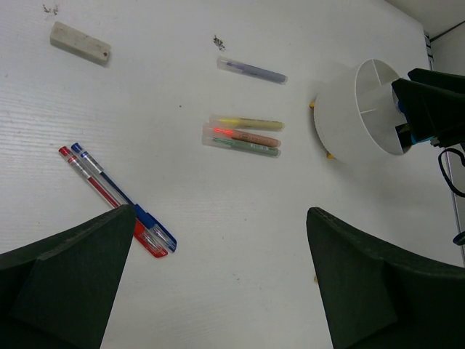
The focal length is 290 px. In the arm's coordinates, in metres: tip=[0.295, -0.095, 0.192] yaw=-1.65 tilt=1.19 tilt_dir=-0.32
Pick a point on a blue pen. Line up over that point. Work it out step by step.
Blue pen: at (144, 217)
Spot straight below the gripper: (138, 229)
Gap right in the picture ≈ 0.005 m
Gap up in the picture ≈ 0.012 m
Picture right, in the arm's axes = (cos(yaw), sin(yaw)) = (cos(-1.65), sin(-1.65)) = (-0.079, -0.997)
Picture up, in the arm's axes = (-sin(yaw), cos(yaw)) = (0.997, -0.079)
Move = gap right × picture right + gap up × picture up = 0.005 × (-0.079, -0.997) + 0.012 × (0.997, -0.079) = (0.012, -0.006) m
New position = tip + move = (0.295, -0.095) + (0.012, -0.006) = (0.307, -0.101) m
Length of the move = √(0.012² + (-0.006)²) = 0.013 m
Already lined up (within 0.02 m)? 0.013 < 0.02, so yes
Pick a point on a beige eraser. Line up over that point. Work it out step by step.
Beige eraser: at (79, 42)
Spot straight below the gripper: (138, 229)
Gap right in the picture ≈ -0.079 m
Gap up in the picture ≈ 0.185 m
Picture right, in the arm's axes = (cos(yaw), sin(yaw)) = (cos(-1.65), sin(-1.65)) = (-0.079, -0.997)
Picture up, in the arm's axes = (-sin(yaw), cos(yaw)) = (0.997, -0.079)
Move = gap right × picture right + gap up × picture up = -0.079 × (-0.079, -0.997) + 0.185 × (0.997, -0.079) = (0.191, 0.064) m
New position = tip + move = (0.295, -0.095) + (0.191, 0.064) = (0.486, -0.031) m
Length of the move = √(0.191² + 0.064²) = 0.201 m
Already lined up (within 0.02 m)? 0.201 ≥ 0.02, so no
